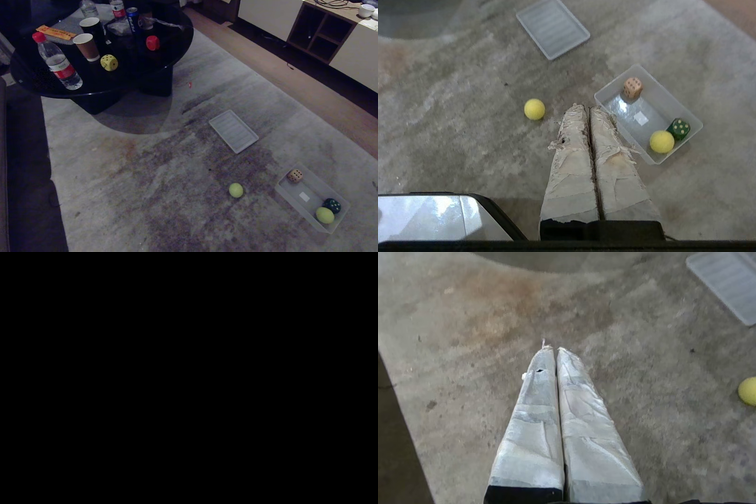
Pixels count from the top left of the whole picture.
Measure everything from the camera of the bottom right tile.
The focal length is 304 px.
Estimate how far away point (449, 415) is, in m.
0.72
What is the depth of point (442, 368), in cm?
77.2
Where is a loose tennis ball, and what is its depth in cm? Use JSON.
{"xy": [754, 391], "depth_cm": 69.1}
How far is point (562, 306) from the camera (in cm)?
85.3
